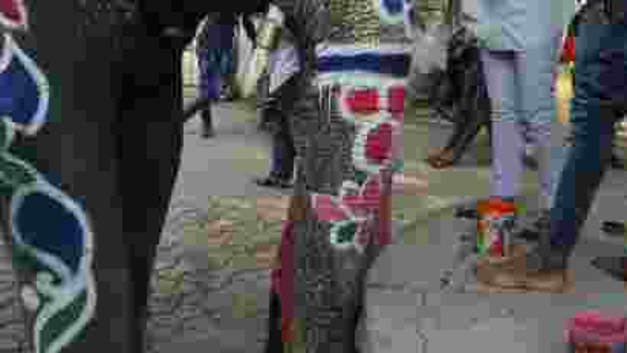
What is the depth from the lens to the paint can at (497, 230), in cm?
258.4
